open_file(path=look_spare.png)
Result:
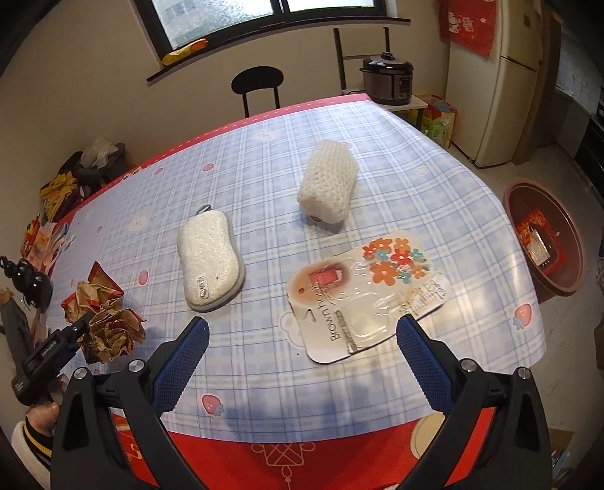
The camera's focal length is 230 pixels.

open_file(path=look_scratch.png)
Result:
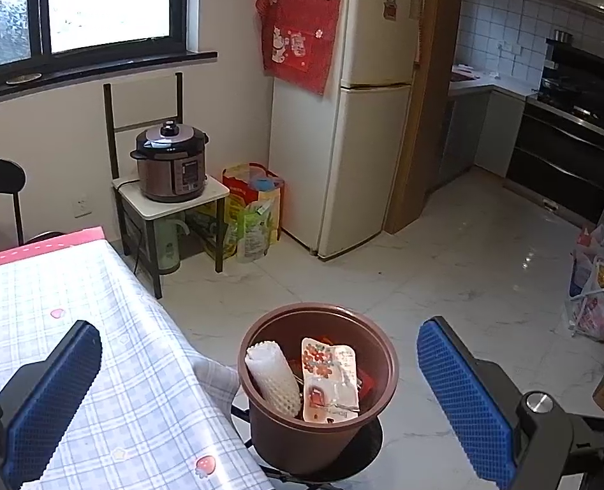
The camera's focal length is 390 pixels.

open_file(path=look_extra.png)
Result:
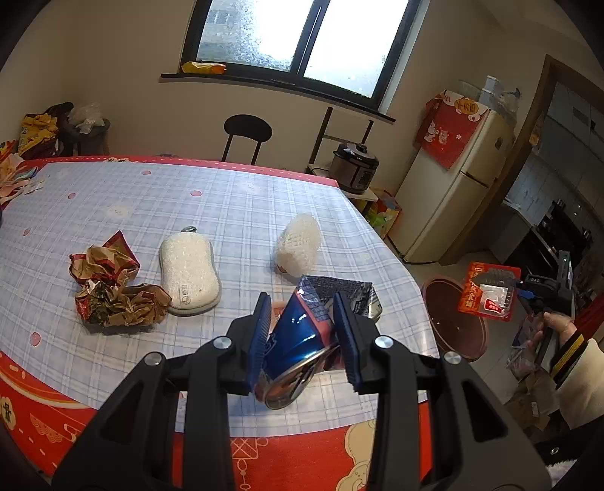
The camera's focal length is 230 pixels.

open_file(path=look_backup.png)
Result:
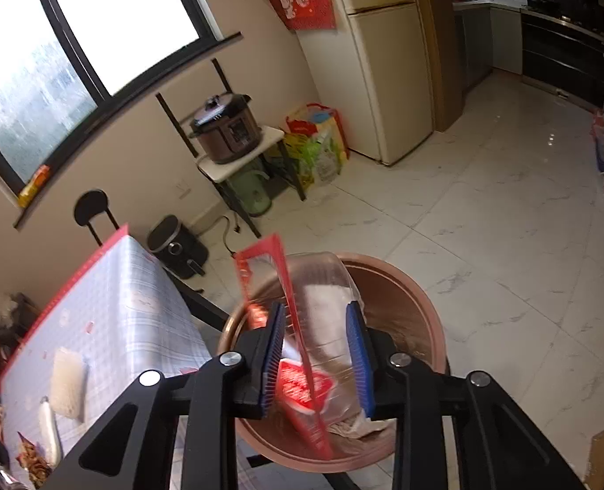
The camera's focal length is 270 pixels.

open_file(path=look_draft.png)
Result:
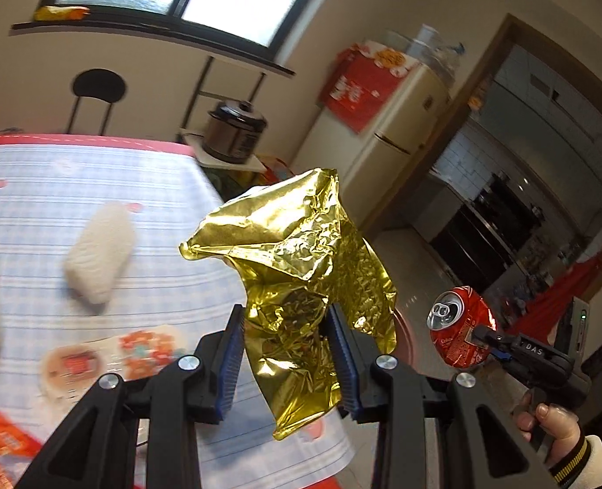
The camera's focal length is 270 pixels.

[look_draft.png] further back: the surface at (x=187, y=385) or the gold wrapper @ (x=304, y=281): the gold wrapper @ (x=304, y=281)
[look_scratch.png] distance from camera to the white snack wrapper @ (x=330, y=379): 638 mm
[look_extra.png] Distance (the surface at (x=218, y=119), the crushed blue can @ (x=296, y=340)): 1415 mm
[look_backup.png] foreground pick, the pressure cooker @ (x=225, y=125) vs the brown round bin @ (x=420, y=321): the brown round bin
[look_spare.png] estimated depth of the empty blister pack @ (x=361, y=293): 232 mm
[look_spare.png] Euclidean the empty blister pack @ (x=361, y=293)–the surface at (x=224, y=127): 540 mm
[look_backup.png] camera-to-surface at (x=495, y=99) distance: 1538 mm
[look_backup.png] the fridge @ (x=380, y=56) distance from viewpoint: 962 mm
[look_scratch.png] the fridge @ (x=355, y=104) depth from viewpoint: 1531 mm
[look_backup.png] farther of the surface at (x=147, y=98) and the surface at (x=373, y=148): the surface at (x=373, y=148)
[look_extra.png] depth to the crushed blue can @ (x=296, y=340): 100 mm
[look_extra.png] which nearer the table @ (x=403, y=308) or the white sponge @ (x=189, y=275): the white sponge
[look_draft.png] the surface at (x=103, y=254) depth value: 224 mm
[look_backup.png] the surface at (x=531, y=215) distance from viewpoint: 938 mm
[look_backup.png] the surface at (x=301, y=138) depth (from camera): 1403 mm
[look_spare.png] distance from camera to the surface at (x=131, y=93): 796 mm
